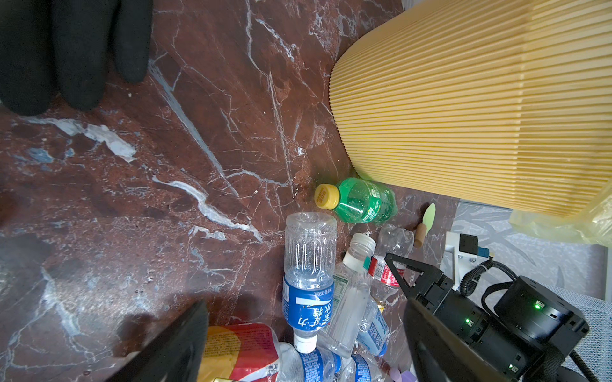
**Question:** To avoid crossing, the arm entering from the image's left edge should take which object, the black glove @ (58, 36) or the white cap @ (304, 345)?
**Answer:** The black glove.

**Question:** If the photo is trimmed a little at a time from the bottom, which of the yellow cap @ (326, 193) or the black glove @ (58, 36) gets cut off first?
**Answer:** The yellow cap.

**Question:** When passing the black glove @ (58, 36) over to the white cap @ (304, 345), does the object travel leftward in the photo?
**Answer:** No.

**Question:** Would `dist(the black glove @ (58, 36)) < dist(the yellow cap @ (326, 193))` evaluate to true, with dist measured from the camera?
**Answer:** Yes.

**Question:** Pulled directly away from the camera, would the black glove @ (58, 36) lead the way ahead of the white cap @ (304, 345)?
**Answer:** No.

